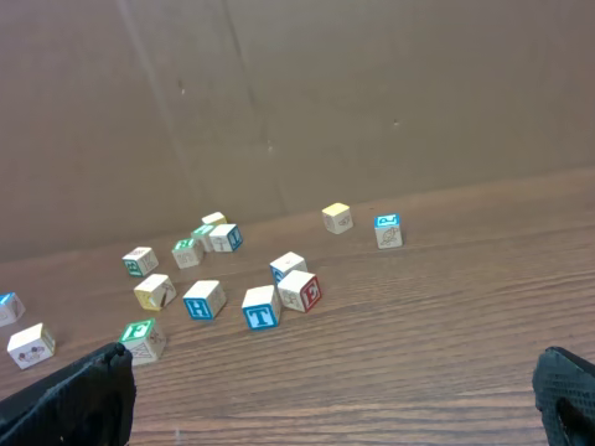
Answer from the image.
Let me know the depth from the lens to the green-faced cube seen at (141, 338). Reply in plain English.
Estimated at 38.4 cm.

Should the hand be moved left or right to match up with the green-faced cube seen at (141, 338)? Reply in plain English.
Should be left.

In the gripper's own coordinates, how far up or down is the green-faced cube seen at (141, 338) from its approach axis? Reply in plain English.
It's 19.1 cm down.

